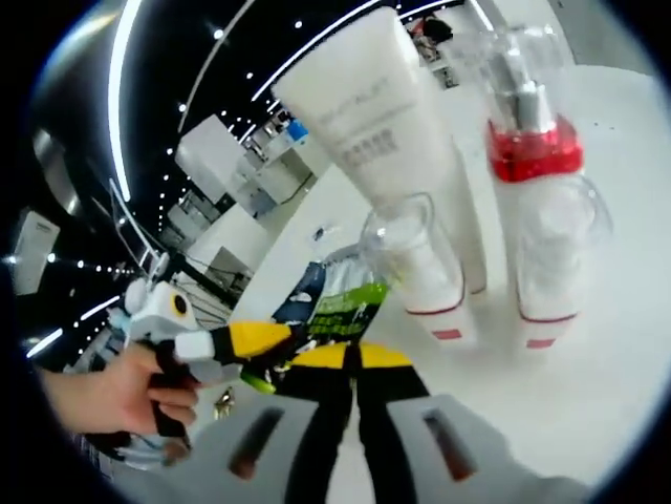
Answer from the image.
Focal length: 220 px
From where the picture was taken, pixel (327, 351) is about 4.0 in away.
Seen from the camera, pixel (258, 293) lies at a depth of 14.7 in.
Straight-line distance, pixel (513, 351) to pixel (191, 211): 232.8 in.
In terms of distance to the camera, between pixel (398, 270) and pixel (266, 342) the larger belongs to pixel (266, 342).
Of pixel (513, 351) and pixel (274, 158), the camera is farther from pixel (274, 158).
